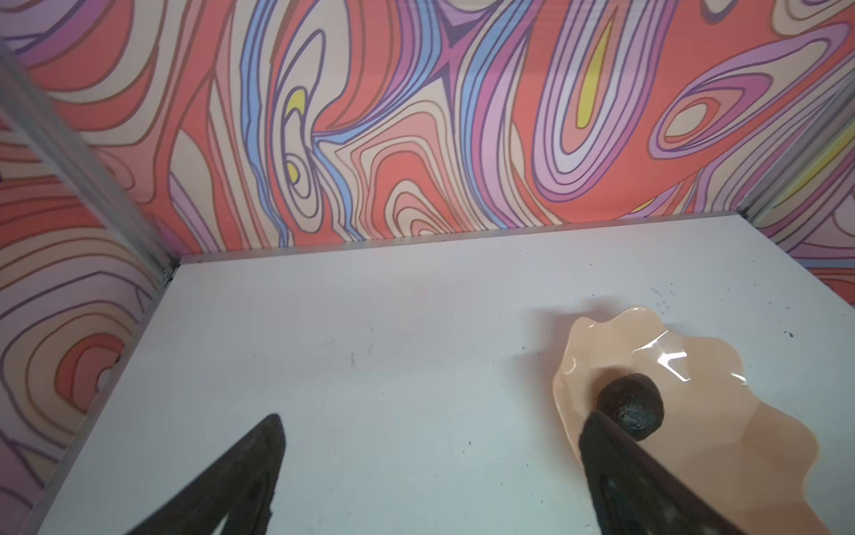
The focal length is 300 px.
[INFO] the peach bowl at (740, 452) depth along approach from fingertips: 5in
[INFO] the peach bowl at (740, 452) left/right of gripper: right
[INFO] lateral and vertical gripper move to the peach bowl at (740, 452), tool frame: right: 13in; down: 9in
